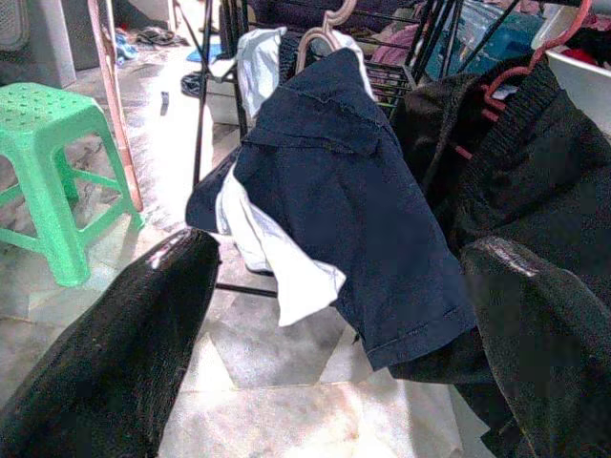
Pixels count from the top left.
Q1. The navy garment at x=321, y=166 — how wide is it in reality? Reply in plain English.
A1. Roughly 128 mm.

Q2. What distance is the navy garment at x=321, y=166 from the camera at? Reply in plain English.
A2. 355 mm.

Q3. Measure longest side of the navy garment at x=321, y=166. Reply in plain English.
A3. Approximately 271 mm.

